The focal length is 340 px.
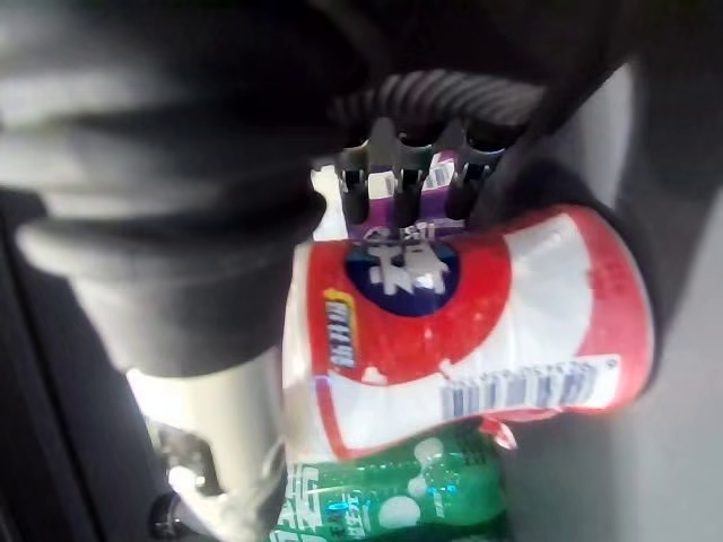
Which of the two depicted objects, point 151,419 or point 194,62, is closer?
point 194,62

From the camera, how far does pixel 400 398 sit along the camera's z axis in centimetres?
10.1

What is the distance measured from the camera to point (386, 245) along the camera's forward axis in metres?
0.111

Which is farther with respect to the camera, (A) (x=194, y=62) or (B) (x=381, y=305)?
(B) (x=381, y=305)

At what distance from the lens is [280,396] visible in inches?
3.19

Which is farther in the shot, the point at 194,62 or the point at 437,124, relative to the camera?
the point at 437,124

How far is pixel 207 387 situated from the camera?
0.069 m

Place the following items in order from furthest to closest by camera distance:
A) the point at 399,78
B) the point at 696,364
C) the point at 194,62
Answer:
the point at 696,364 → the point at 399,78 → the point at 194,62

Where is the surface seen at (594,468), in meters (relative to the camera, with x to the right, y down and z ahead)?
(0.102, 0.078, 0.143)

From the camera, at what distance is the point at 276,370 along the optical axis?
77 mm

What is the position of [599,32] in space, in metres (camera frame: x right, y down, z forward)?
(0.072, -0.074, 0.098)

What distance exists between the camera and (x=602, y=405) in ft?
0.373

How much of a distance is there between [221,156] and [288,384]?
0.071m

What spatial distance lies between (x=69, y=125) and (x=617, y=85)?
13.6 cm

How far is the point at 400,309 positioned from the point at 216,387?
0.177 ft

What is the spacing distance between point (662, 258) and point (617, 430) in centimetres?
6.9

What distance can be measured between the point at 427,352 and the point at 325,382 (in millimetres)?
31

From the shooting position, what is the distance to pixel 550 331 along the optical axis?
99 mm

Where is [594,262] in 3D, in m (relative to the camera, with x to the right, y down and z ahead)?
(0.070, -0.006, 0.098)

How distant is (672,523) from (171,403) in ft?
0.504

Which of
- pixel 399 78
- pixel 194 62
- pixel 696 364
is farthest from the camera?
pixel 696 364

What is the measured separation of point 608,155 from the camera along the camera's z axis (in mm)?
110

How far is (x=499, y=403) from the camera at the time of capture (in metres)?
0.110
